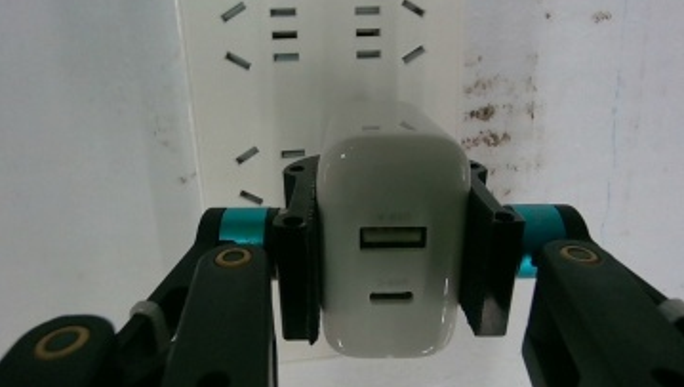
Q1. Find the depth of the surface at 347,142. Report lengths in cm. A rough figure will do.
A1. Around 9 cm.

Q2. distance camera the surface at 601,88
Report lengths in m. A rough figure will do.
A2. Around 0.17 m.

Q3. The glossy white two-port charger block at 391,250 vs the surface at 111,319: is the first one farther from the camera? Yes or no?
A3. No.

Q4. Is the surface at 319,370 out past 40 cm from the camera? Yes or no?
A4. No.

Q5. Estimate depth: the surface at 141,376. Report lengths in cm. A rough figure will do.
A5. Around 6 cm.

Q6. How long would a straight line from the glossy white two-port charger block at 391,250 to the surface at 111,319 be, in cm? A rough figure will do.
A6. Around 13 cm.

